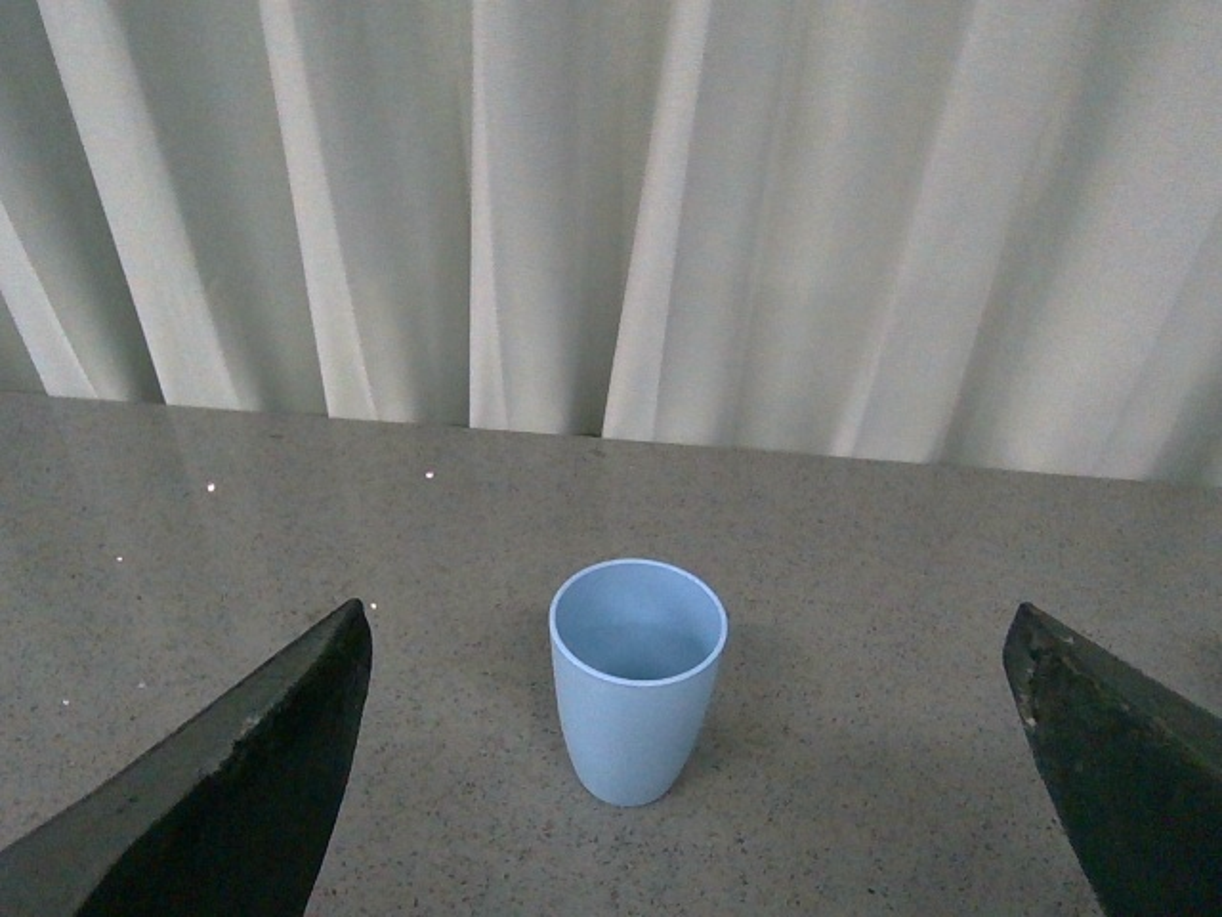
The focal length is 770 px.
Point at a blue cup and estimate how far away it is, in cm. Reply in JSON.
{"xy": [638, 625], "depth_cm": 38.4}
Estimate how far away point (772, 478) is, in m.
0.625
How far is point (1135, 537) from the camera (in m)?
0.574
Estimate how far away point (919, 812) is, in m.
0.373
